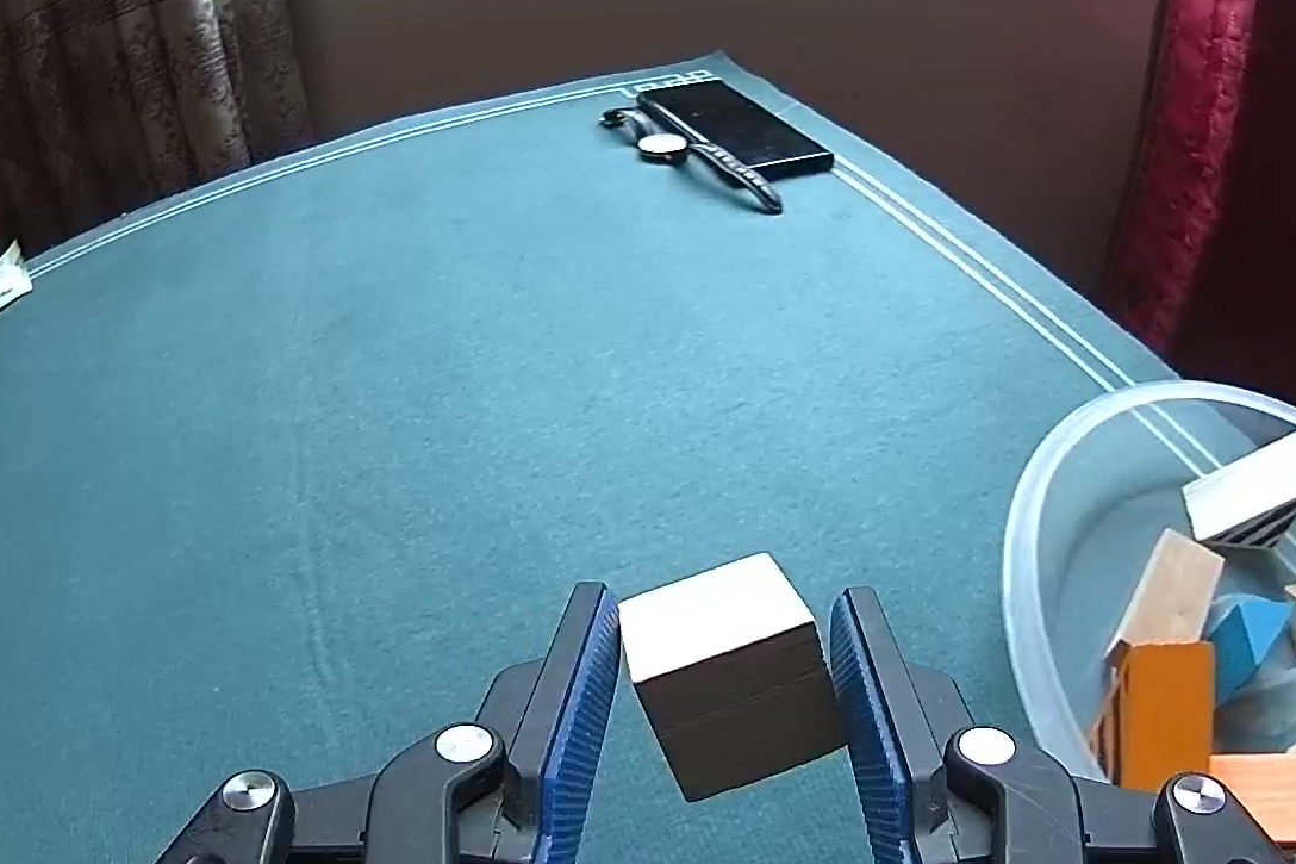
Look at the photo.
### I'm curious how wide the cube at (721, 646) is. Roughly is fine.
3 centimetres

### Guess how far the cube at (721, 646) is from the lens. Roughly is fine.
10 centimetres

